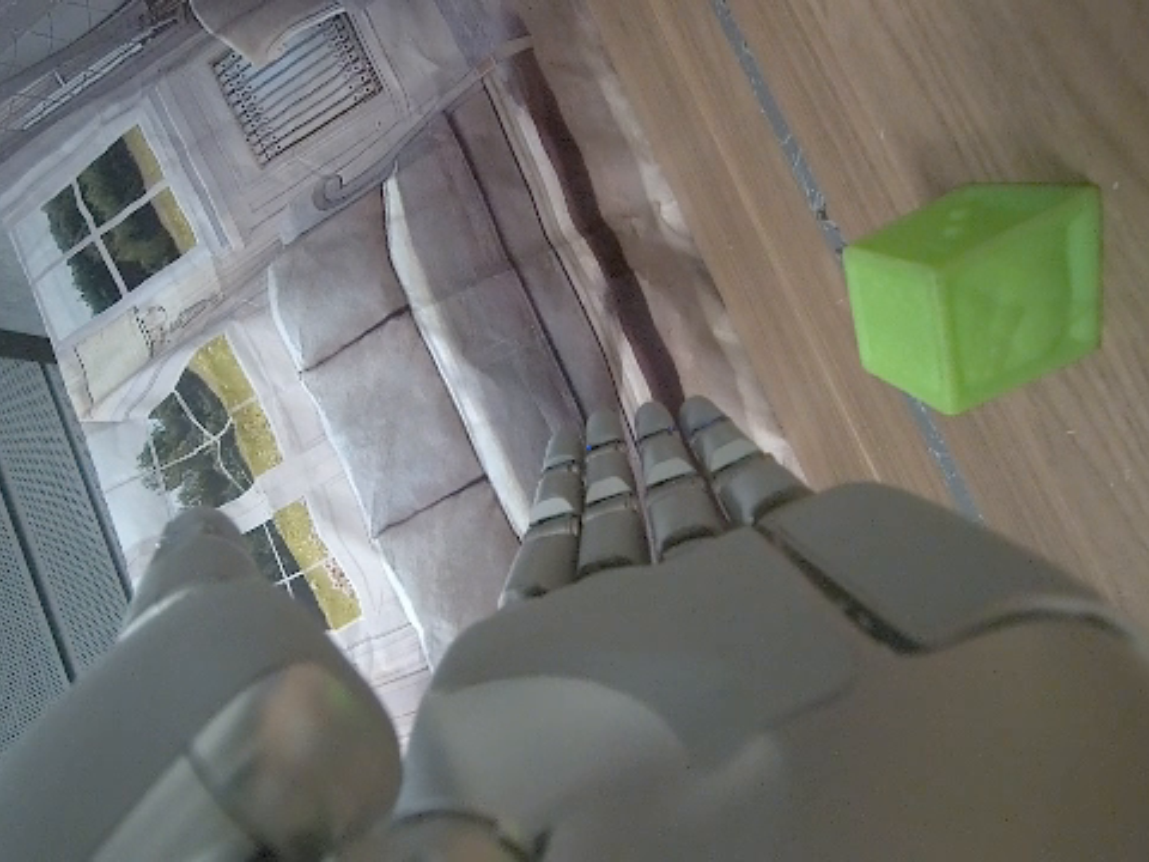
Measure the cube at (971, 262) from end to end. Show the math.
True size: about 8.0 cm
Edges: (971, 185), (971, 405)
Size in pixels = 405 - 185 = 220 px
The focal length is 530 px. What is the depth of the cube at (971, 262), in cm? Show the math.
Depth = focal length * true size / size in pixels = 530 * 8.0 / 220 = 19.3 cm
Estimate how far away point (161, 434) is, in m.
0.694
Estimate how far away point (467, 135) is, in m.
0.586
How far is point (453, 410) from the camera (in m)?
0.574
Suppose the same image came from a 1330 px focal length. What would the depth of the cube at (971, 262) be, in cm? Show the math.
Depth = focal length * true size / size in pixels = 1330 * 8.0 / 220 = 48.4 cm
